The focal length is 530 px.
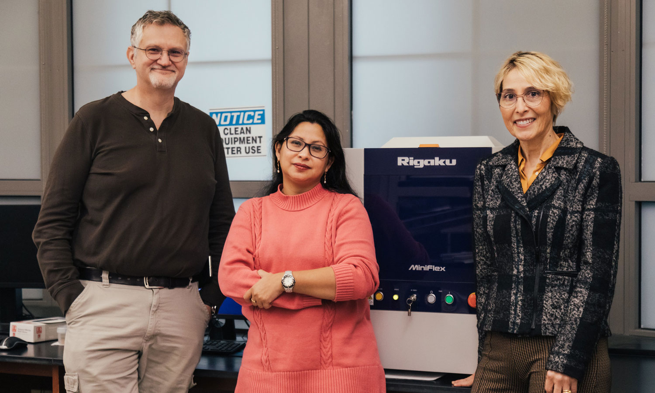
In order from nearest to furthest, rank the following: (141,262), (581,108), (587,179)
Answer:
1. (587,179)
2. (141,262)
3. (581,108)

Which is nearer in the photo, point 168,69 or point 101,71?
point 168,69

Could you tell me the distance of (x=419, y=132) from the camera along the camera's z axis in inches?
100

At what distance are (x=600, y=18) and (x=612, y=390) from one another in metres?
1.53

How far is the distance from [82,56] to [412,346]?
2.43 meters

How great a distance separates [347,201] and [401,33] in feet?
4.41

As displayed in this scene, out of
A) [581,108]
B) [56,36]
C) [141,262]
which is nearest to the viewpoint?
[141,262]

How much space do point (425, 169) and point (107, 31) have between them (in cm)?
214

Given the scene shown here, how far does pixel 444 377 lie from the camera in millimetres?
1720

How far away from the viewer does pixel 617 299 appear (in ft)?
7.38

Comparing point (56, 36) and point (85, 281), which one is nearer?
point (85, 281)

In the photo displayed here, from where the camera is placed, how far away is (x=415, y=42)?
2.56 meters

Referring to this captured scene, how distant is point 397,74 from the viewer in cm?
259

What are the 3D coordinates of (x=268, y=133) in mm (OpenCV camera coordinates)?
(-302, -325, 2721)

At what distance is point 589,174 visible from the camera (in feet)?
4.33

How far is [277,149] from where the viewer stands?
1.65 metres

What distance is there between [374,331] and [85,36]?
236 cm

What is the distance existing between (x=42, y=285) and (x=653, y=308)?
274 centimetres

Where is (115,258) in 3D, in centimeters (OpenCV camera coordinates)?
(-65, 19, 163)

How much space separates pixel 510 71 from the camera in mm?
1441

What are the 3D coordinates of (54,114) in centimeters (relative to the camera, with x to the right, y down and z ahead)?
(-150, -45, 291)

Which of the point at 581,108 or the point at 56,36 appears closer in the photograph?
the point at 581,108

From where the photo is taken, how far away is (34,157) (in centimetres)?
298
